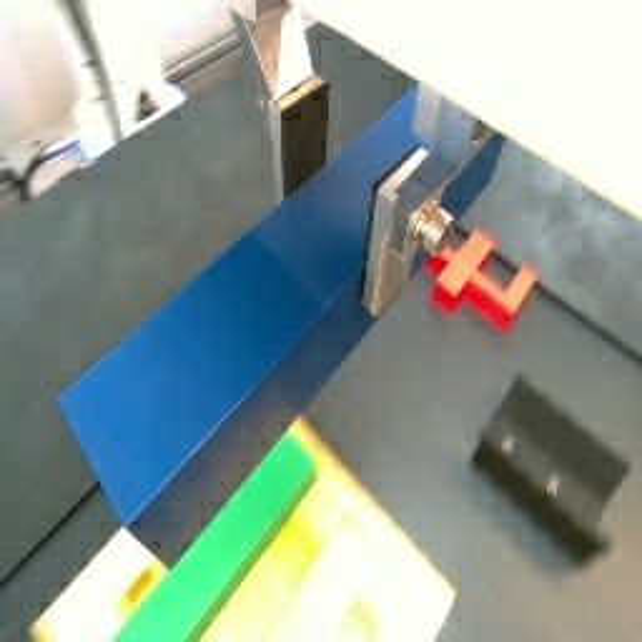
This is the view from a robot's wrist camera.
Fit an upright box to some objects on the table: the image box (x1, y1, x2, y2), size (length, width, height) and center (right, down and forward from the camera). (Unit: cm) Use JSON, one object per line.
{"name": "red plastic part", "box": [426, 231, 537, 331], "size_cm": [13.5, 9.5, 3.2], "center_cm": [21.1, -4.1, 53.0]}

